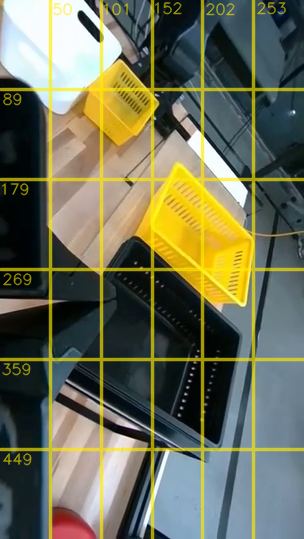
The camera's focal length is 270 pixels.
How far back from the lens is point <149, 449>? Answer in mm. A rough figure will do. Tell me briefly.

Depth: 403 millimeters.

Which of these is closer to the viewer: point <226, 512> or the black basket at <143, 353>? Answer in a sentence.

That's the black basket at <143, 353>.

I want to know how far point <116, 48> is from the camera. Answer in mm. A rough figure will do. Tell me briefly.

Looks like 521 millimeters.

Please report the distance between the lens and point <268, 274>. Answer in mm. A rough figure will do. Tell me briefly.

2591 millimeters from the camera.

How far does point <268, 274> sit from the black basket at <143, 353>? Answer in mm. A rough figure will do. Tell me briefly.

approx 2595 millimeters

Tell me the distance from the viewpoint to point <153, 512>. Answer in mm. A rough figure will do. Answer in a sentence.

Its depth is about 1264 millimeters.

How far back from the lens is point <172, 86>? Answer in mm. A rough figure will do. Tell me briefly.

Maybe 627 millimeters.

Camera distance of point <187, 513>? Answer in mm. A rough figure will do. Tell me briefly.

Depth: 1374 millimeters.

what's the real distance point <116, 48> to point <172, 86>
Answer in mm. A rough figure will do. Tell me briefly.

Best guess: 157 millimeters.

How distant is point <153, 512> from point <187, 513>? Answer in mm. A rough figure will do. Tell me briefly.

roughly 231 millimeters

